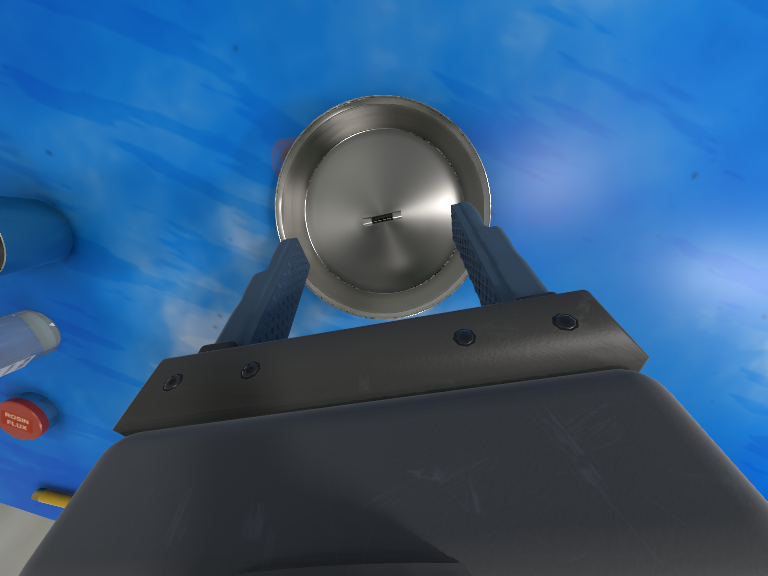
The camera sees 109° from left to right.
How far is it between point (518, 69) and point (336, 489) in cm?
26.3

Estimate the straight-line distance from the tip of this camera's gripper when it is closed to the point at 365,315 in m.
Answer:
0.08

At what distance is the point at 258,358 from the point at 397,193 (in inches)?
6.96

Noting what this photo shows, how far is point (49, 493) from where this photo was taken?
0.35m

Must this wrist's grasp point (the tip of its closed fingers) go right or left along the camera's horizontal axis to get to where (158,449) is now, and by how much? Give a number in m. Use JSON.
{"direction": "left", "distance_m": 0.040}

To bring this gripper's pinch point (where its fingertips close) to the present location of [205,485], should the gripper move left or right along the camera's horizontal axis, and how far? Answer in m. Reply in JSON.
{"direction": "left", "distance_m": 0.026}

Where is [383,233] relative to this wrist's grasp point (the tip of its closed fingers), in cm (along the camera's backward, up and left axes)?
(-7.3, 1.7, -0.4)

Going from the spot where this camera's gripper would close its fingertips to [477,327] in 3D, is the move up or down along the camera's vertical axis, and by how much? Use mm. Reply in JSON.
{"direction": "down", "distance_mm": 36}

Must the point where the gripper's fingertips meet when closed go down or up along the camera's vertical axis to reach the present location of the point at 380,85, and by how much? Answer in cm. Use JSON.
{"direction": "up", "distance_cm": 12.2}

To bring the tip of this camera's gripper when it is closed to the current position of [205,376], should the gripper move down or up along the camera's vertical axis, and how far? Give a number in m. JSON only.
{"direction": "down", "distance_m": 0.049}

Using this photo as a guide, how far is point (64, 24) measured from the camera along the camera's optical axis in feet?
0.67

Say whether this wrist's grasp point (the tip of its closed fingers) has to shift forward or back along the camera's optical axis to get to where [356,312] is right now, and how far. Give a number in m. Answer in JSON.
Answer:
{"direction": "forward", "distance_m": 0.064}

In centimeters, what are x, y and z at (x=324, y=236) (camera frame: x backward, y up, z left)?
(-22.7, 4.2, 4.9)

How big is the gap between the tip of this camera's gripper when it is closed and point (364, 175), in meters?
0.09

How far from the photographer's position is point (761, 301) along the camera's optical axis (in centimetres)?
23.4

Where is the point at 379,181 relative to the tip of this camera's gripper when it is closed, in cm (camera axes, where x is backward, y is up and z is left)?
(-6.2, 5.4, -0.1)

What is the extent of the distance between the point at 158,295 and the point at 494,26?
356 mm

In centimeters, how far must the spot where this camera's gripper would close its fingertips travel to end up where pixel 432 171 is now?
9.3

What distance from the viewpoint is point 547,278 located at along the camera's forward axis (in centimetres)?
23.8

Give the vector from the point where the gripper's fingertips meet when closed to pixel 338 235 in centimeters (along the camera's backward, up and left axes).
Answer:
(-7.6, 1.6, 3.3)
